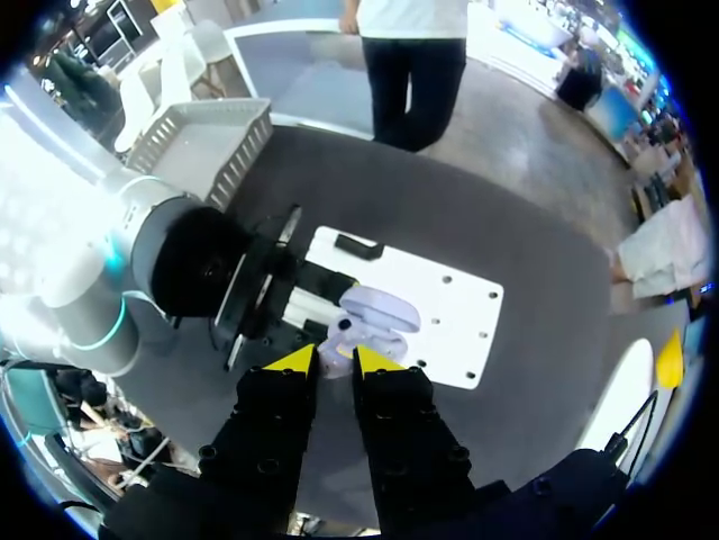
Q: Tell me how far into the scene the open case seen at column 381, row 309 sits, measured from the camera. (Unit: cm) Return JSON.
A: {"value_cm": 12.7}
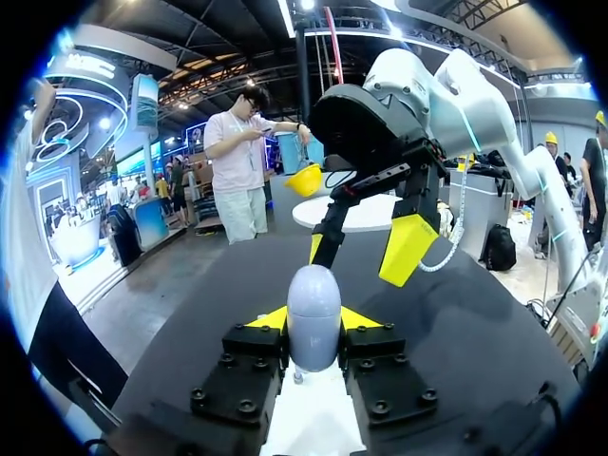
Q: Tell me how far into the scene the case seen at column 313, row 313 sits, measured from the camera. (Unit: cm) Return JSON.
A: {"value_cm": 7.1}
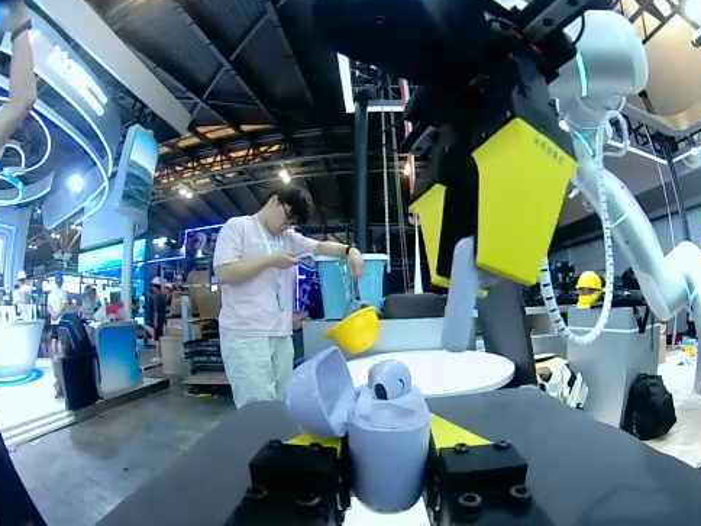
Q: Tell me how far into the scene pixel column 271, row 226 sits, measured from the camera. (Unit: cm) Return JSON.
A: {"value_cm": 134.2}
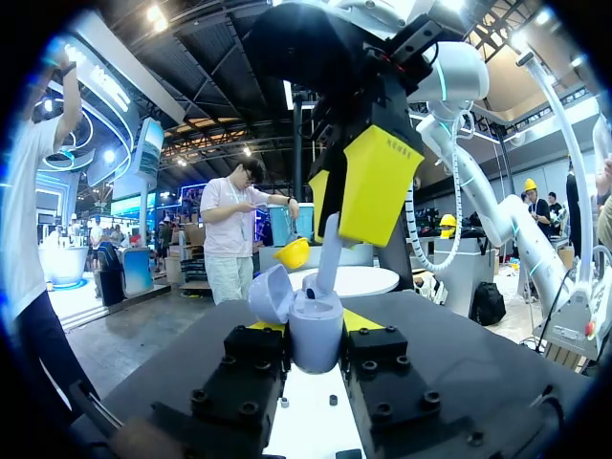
Q: Tell me how far into the scene the pale earbud seen at column 328, row 251 sits, measured from the camera. (Unit: cm) Return JSON.
A: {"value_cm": 7.6}
